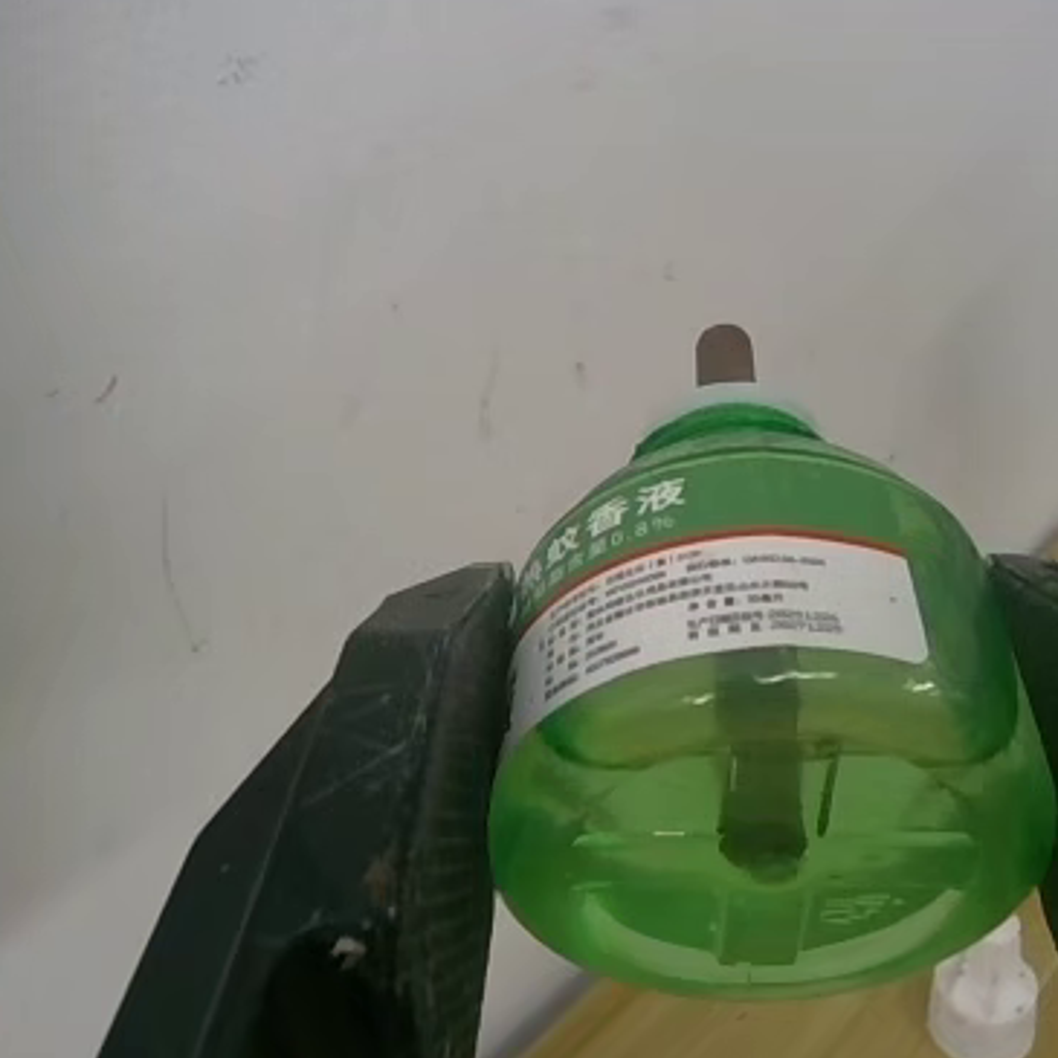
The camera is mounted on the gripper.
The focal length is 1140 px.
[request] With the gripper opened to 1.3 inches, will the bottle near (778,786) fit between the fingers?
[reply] no
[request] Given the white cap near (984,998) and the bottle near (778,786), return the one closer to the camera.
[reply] the bottle
